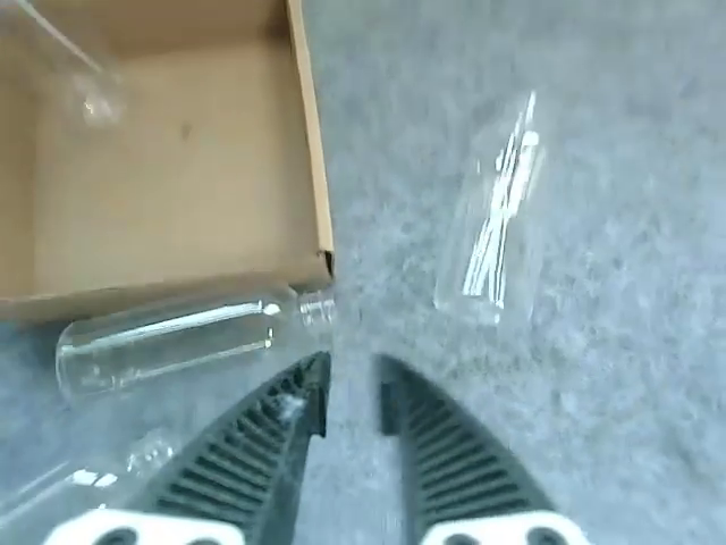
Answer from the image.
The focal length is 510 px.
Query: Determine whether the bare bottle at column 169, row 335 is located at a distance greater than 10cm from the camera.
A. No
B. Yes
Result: B. Yes
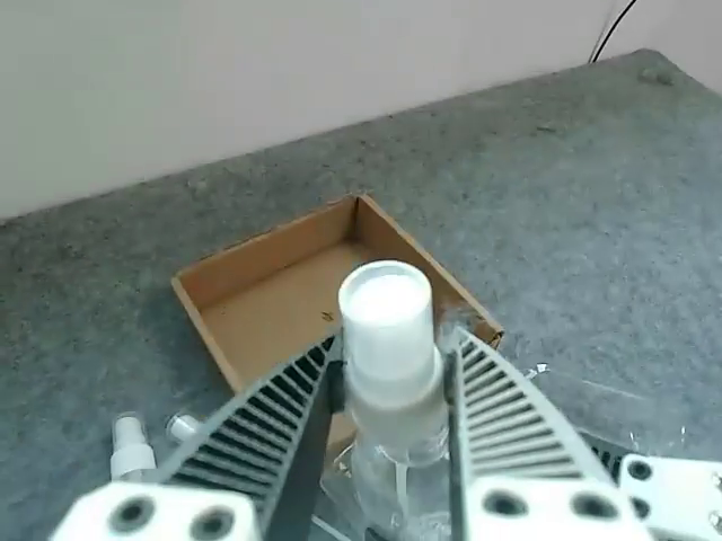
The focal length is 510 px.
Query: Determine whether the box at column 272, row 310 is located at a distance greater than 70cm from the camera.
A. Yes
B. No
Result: B. No
